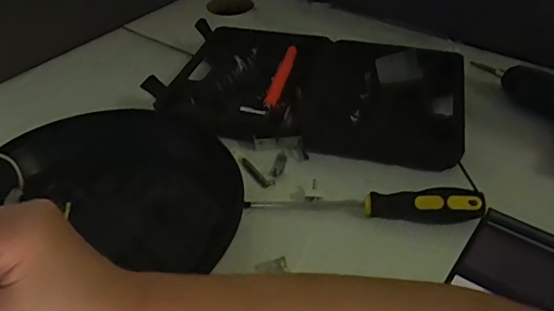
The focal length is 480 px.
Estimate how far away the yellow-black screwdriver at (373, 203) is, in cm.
44.1
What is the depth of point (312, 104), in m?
0.562
